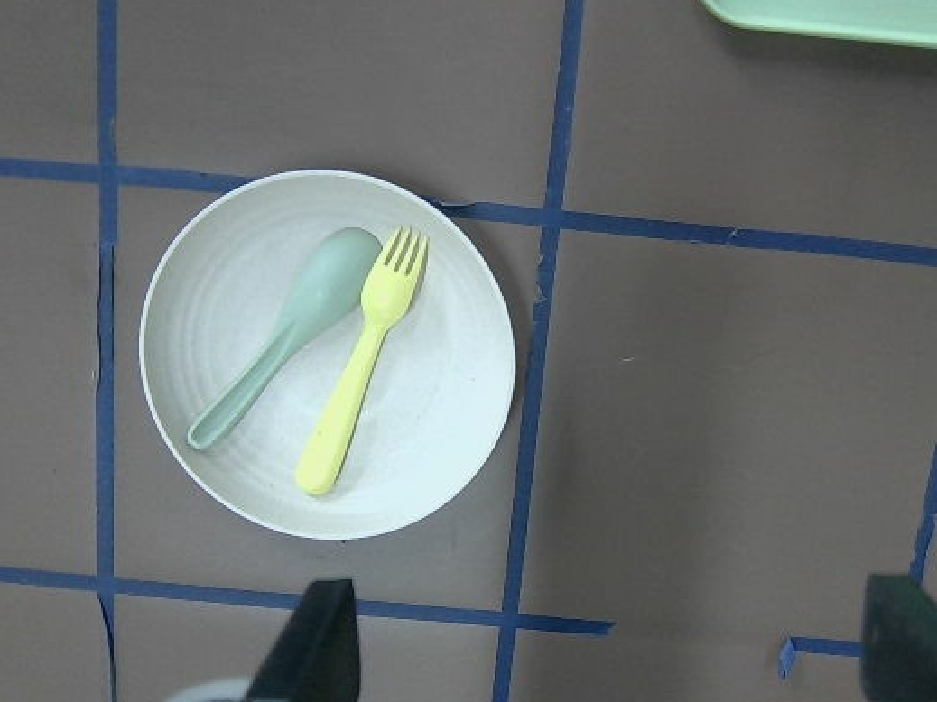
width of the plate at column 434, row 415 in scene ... 19.6 cm.
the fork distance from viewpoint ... 44.4 cm.
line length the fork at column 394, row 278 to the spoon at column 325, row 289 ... 3.7 cm.
